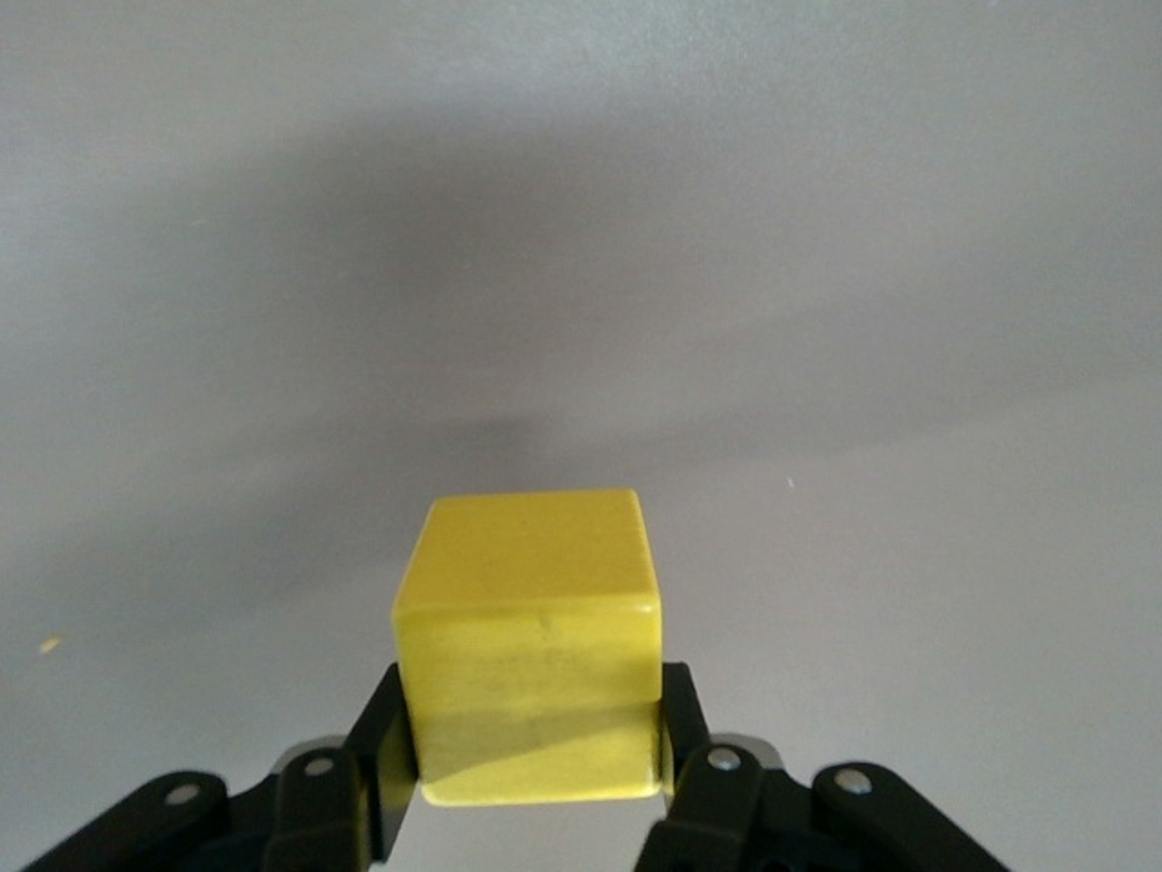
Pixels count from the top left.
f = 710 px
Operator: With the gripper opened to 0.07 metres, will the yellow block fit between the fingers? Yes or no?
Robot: yes
